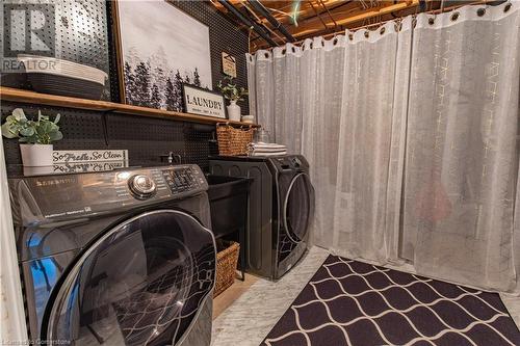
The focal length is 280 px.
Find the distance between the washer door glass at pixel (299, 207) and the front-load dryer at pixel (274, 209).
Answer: approx. 31.7 cm
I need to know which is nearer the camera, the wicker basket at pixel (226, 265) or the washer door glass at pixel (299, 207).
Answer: the wicker basket
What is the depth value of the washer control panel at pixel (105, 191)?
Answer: approx. 96.2 cm
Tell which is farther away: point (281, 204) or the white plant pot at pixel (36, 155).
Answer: point (281, 204)
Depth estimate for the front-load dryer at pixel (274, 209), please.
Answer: approx. 190.7 cm
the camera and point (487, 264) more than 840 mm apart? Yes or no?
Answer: yes
